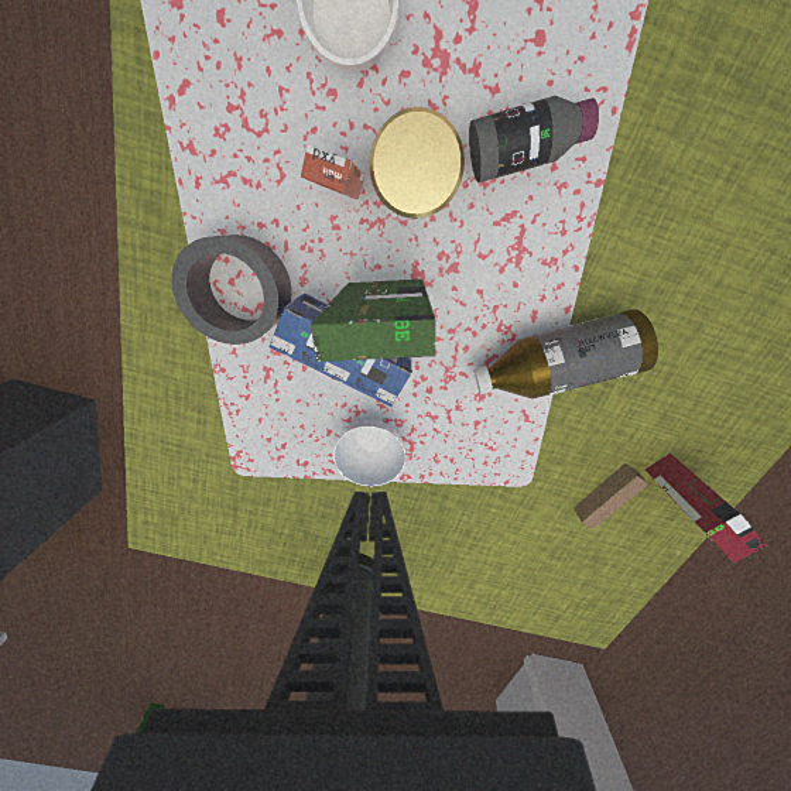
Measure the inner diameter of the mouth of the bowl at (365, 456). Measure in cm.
9
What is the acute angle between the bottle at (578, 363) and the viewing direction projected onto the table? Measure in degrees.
71
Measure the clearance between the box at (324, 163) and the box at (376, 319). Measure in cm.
8
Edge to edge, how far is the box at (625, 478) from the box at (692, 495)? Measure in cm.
1
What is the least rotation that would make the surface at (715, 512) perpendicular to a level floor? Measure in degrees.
0
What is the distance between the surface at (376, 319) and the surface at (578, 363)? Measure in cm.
23
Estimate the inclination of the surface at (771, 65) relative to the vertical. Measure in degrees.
90
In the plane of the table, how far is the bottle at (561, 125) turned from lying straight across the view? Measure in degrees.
14
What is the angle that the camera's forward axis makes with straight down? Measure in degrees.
26
